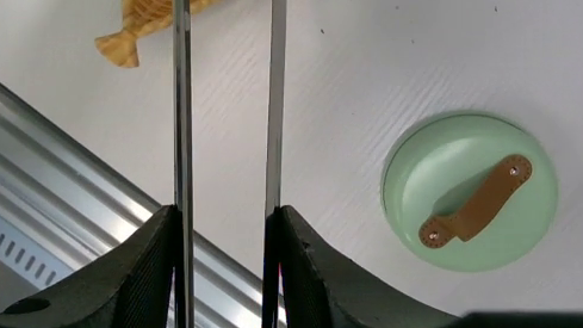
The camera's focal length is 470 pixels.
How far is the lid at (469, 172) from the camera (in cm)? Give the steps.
Actual size ≈ 10.6 cm
Edges: (469, 113), (469, 271)
Size in the image = 271 - 113 = 158 px
Distance from the camera = focal length * actual size / size in the image = 470 * 10.6 / 158 = 31.5 cm
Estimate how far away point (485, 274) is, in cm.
33.6
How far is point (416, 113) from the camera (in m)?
0.317
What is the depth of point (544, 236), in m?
0.321
